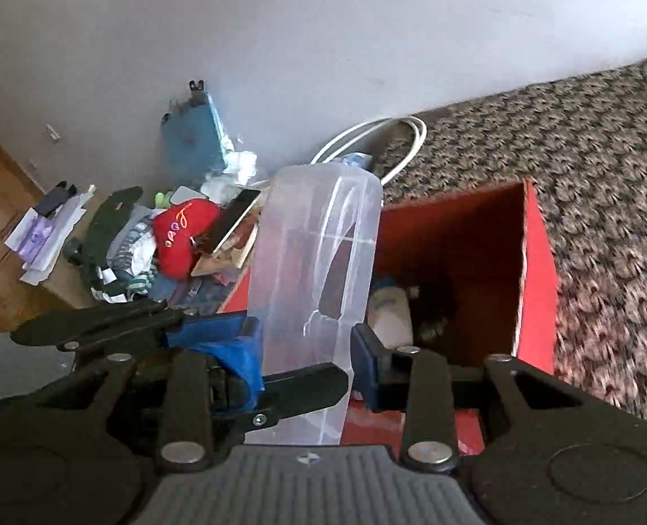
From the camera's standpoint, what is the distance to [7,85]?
1.315m

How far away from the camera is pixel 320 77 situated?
2.559ft

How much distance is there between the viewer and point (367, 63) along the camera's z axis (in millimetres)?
716

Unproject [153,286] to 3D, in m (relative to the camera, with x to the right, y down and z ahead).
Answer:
(-0.357, 0.054, 0.841)

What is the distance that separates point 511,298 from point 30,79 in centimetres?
171.3

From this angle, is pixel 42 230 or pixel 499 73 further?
pixel 42 230

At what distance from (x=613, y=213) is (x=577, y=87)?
27.5cm

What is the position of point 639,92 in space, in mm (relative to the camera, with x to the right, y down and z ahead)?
(431, -216, 413)

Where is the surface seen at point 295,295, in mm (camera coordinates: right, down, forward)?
(-10, 11, 146)

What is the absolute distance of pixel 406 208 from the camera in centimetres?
37.1

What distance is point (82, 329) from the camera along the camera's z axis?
0.138 meters

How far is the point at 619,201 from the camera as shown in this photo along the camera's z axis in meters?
0.354

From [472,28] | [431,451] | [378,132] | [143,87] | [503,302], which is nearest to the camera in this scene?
[431,451]

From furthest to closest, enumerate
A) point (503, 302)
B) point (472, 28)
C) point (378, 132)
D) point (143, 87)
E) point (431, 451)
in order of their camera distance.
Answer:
point (143, 87) > point (378, 132) > point (472, 28) > point (503, 302) > point (431, 451)

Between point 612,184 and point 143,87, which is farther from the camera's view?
point 143,87

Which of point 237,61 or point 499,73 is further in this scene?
point 237,61

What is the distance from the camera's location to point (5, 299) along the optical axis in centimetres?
190.0

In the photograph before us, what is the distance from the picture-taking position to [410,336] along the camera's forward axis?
327 mm

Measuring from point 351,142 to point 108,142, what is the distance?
94.6 cm

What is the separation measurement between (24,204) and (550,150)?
8.183 feet

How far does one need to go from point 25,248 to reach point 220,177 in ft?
2.235

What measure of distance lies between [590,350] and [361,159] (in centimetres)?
56.4

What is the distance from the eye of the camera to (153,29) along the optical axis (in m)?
0.834
